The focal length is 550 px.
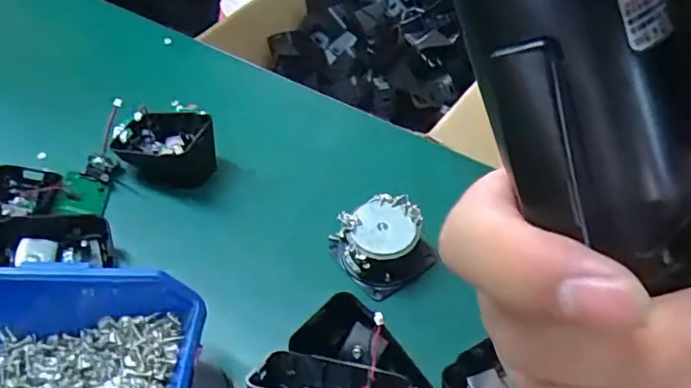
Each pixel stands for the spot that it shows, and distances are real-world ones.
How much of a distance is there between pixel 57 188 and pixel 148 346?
0.507 feet

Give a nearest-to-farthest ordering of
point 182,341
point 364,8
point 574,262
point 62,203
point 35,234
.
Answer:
point 574,262, point 182,341, point 35,234, point 62,203, point 364,8

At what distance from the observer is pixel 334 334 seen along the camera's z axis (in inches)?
10.75

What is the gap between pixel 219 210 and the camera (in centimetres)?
38.5

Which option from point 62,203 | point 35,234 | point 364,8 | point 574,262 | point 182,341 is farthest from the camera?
point 364,8

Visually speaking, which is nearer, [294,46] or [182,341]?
[182,341]

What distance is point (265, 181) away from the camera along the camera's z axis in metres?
0.401

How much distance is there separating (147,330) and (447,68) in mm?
652

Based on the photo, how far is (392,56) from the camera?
0.800 meters

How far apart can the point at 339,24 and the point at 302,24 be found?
67 mm

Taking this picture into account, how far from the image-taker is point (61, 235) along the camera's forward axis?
332 millimetres

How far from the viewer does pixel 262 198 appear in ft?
1.309

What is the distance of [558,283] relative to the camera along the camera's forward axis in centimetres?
10.5

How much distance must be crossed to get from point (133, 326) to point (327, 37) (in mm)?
673

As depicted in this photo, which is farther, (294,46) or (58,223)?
(294,46)

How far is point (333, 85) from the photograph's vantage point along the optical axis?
2.717ft

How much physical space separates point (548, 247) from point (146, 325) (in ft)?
0.733

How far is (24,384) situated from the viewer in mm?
279

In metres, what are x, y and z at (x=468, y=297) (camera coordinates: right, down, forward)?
(0.089, 0.075, 0.398)

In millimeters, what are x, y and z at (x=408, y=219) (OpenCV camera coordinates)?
(38, 15, 327)

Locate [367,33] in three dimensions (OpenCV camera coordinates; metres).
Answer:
(0.035, -0.251, 0.860)

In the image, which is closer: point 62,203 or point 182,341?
point 182,341

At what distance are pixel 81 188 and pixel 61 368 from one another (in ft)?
0.449
